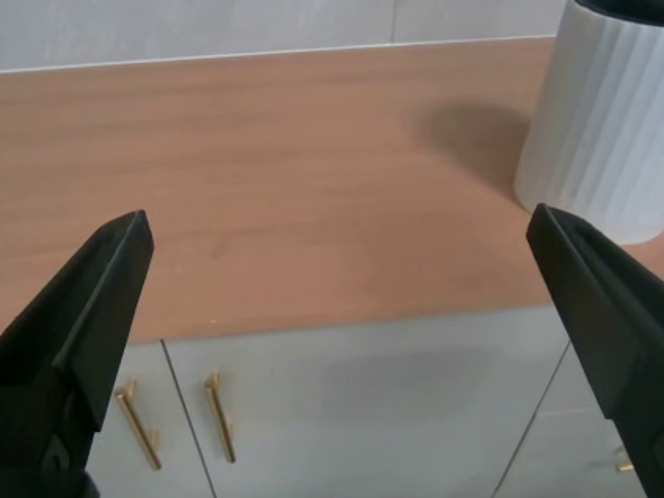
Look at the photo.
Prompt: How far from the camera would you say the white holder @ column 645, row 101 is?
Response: 39.9 cm.

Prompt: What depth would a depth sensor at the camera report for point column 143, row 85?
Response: 76.1 cm.

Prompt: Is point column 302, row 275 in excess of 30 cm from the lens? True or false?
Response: True.

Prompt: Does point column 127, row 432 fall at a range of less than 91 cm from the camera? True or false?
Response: True.

